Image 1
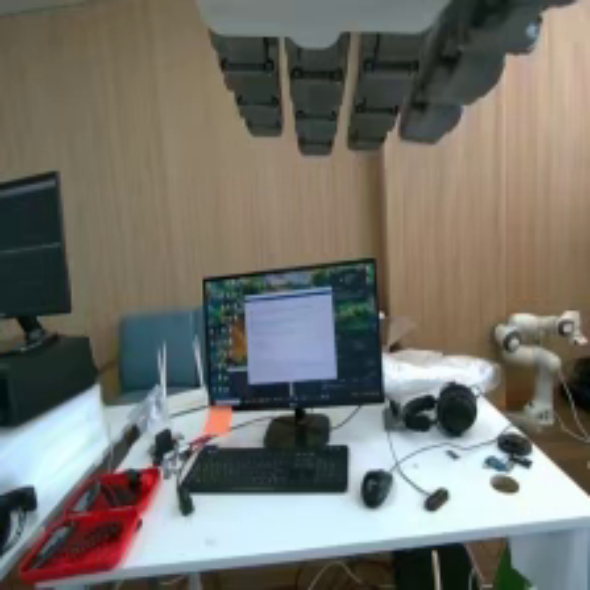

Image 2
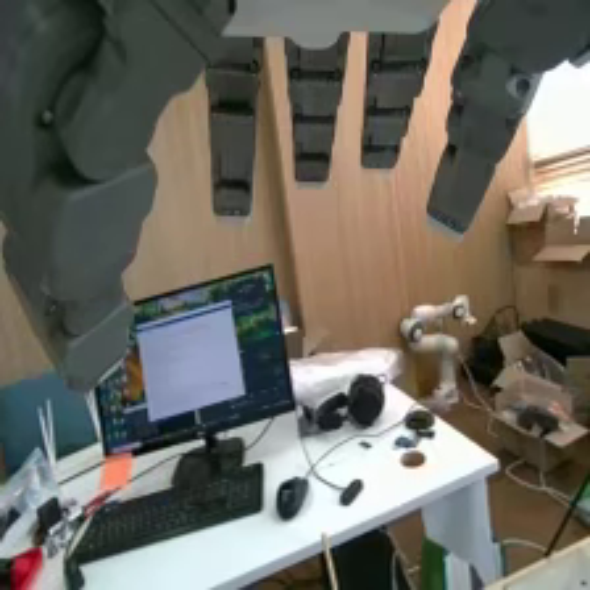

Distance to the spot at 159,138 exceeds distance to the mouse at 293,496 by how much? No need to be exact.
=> 170 centimeters, approximately.
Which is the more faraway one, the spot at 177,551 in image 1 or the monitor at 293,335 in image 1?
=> The monitor at 293,335 in image 1.
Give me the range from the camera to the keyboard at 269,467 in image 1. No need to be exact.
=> About 98 centimeters.
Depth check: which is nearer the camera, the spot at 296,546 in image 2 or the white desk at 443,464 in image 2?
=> That's the spot at 296,546 in image 2.
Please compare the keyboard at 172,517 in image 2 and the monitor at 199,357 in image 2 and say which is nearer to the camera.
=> The keyboard is closer.
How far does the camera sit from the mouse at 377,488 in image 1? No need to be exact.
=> 83 centimeters, roughly.
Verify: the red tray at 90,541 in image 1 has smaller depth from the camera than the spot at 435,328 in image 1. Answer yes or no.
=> Yes
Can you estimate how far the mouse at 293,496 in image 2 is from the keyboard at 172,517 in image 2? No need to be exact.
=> About 30 centimeters.
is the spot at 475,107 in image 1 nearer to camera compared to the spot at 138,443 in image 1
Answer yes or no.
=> No
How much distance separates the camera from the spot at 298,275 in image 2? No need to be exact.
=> The camera is 254 centimeters from the spot at 298,275 in image 2.
